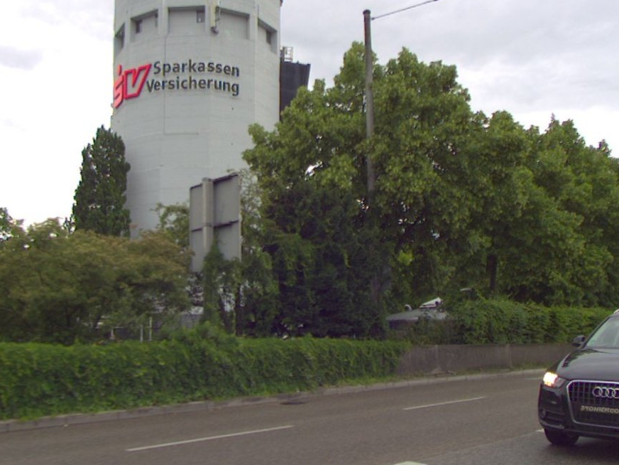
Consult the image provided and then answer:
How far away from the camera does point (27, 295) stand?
12626mm

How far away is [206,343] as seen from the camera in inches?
548

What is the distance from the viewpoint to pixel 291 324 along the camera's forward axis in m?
18.5

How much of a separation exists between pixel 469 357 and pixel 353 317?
16.3ft

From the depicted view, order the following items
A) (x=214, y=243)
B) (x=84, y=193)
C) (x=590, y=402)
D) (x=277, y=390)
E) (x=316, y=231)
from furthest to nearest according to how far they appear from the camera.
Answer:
1. (x=84, y=193)
2. (x=316, y=231)
3. (x=214, y=243)
4. (x=277, y=390)
5. (x=590, y=402)

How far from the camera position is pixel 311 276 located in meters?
19.3

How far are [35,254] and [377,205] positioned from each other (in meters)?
12.1

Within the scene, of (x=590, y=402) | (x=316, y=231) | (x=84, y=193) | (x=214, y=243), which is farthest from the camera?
(x=84, y=193)

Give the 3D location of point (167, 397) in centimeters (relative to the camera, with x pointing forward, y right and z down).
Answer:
(1283, -267, 295)

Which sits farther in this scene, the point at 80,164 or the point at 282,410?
the point at 80,164

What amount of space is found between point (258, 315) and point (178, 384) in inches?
208

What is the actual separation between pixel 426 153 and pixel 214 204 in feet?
28.6

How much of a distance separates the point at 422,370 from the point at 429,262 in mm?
7894

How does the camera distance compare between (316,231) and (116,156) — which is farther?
(116,156)

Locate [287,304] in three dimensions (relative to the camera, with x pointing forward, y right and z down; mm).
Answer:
(18768, -617, 1859)

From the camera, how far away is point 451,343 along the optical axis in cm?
2657

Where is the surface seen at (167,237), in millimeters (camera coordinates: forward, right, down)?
(15874, -3239, 117)

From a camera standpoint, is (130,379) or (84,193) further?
(84,193)

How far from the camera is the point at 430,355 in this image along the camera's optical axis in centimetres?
2068

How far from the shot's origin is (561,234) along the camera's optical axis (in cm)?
3022

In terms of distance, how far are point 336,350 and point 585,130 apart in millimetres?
30034

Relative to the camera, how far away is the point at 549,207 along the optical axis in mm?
31085

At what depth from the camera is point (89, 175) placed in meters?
55.6
